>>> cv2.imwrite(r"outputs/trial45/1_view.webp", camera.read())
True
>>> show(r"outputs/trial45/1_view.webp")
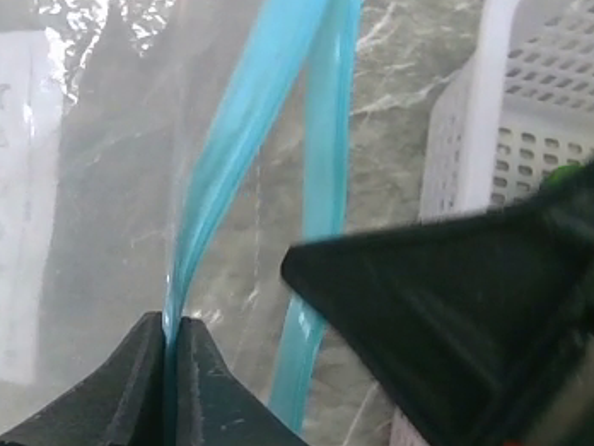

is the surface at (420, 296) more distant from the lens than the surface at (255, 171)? no
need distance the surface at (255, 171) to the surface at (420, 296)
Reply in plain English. The surface at (420, 296) lies at a distance from the surface at (255, 171) of about 7 inches.
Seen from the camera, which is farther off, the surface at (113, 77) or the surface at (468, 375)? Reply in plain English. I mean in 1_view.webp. Of the surface at (113, 77) and the surface at (468, 375), the one sitting further away is the surface at (113, 77).
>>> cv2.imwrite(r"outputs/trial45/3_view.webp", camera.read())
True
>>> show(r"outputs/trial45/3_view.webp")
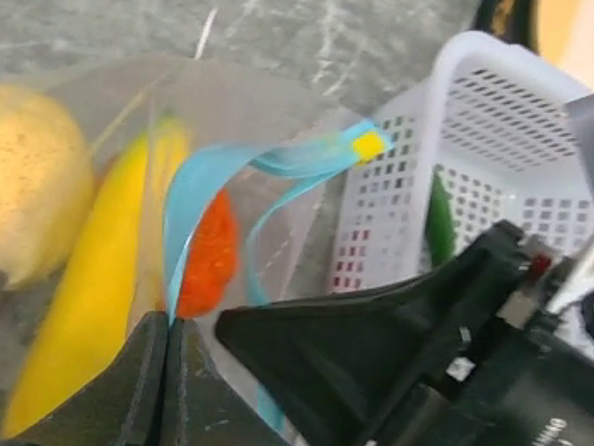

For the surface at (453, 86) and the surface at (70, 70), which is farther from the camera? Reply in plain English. Between the surface at (453, 86) and the surface at (70, 70), the object deeper in the scene is the surface at (453, 86).
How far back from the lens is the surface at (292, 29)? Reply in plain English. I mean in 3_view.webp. The scene depth at the surface at (292, 29) is 18 inches.
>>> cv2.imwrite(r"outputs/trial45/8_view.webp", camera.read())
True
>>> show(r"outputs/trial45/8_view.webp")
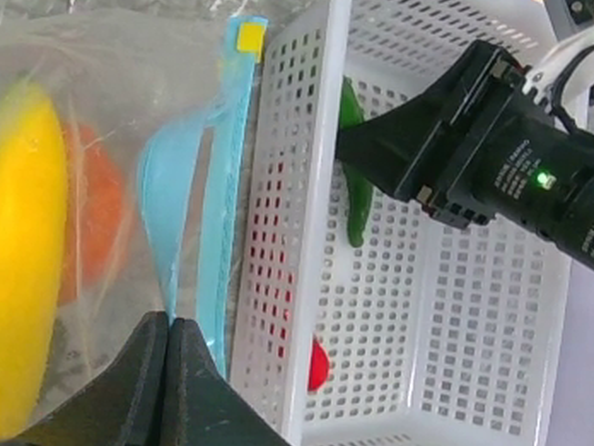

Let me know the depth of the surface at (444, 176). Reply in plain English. Measured from the camera, the surface at (444, 176) is 16 inches away.
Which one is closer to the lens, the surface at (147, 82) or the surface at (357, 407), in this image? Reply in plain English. Between the surface at (147, 82) and the surface at (357, 407), the one that comes first in depth is the surface at (147, 82).
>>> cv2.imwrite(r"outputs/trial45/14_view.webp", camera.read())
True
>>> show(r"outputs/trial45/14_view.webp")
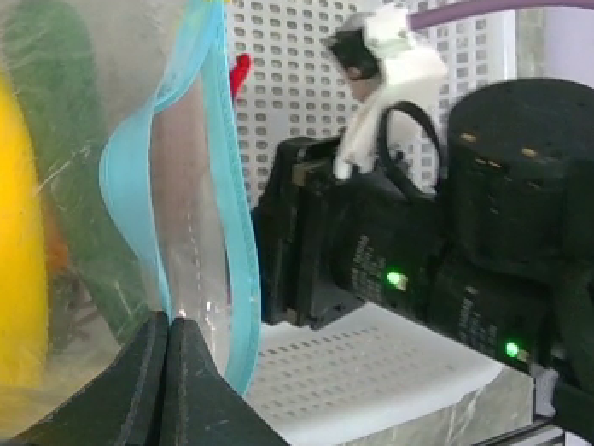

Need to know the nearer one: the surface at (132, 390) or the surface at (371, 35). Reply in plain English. Out of the surface at (132, 390) and the surface at (371, 35), closest to the camera is the surface at (132, 390).
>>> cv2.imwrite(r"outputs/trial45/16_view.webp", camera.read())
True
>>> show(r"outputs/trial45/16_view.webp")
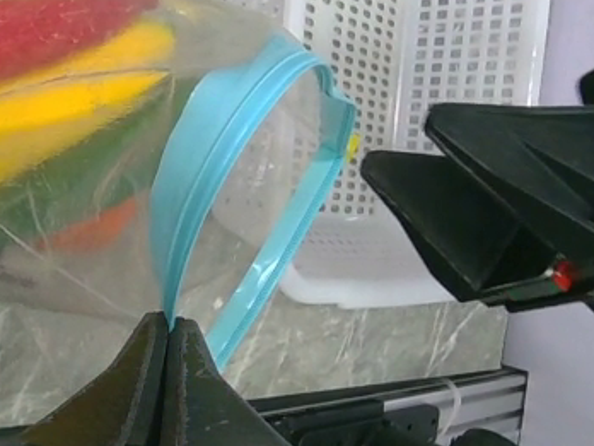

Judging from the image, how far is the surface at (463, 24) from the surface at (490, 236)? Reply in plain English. A straight line from the surface at (463, 24) to the surface at (490, 236) would be 12 inches long.
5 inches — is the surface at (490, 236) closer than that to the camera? no
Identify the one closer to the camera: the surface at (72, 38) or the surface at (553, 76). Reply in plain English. The nearer to the camera, of the surface at (72, 38) and the surface at (553, 76), is the surface at (72, 38).
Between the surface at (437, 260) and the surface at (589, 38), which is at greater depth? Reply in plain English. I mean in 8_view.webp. As for the surface at (437, 260) and the surface at (589, 38), the farther away is the surface at (437, 260).
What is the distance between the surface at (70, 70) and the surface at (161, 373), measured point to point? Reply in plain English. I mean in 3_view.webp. Between the surface at (70, 70) and the surface at (161, 373), the distance is 12 inches.
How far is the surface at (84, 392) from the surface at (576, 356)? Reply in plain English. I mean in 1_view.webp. The Euclidean distance from the surface at (84, 392) to the surface at (576, 356) measures 4 inches.
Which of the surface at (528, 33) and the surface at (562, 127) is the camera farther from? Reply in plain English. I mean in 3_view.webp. Between the surface at (562, 127) and the surface at (528, 33), the one that lies farther from the camera is the surface at (528, 33).
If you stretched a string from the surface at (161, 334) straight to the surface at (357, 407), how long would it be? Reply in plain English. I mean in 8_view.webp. The surface at (357, 407) lies at a distance from the surface at (161, 334) of about 17 inches.
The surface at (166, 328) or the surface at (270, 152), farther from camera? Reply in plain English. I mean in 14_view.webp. Of the surface at (166, 328) and the surface at (270, 152), the one sitting further away is the surface at (270, 152).
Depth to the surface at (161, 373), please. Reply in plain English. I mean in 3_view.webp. The estimated depth of the surface at (161, 373) from the camera is 4 inches.
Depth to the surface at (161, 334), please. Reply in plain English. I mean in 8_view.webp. The estimated depth of the surface at (161, 334) from the camera is 5 inches.
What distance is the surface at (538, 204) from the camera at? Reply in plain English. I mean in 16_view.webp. The picture puts the surface at (538, 204) at a depth of 10 inches.
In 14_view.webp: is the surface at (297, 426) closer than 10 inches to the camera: no
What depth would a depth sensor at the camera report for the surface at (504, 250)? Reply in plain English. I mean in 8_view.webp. The z-distance from the camera to the surface at (504, 250) is 21 inches.
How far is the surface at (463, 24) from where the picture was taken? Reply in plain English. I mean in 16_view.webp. From the lens, the surface at (463, 24) is about 22 inches away.
